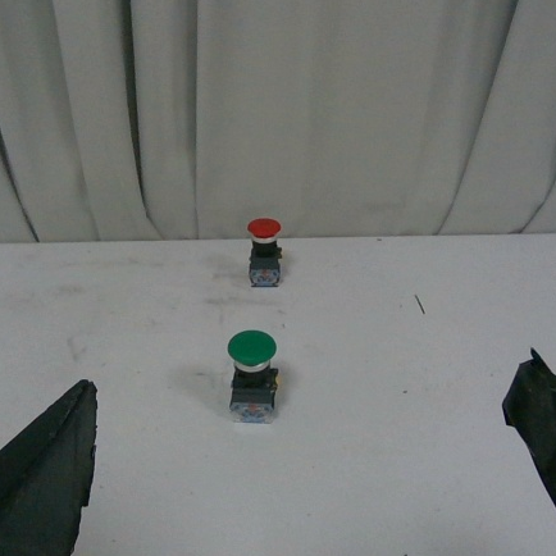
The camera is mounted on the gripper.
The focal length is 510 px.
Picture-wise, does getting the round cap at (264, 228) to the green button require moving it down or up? Down.
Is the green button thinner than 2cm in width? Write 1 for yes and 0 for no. 0
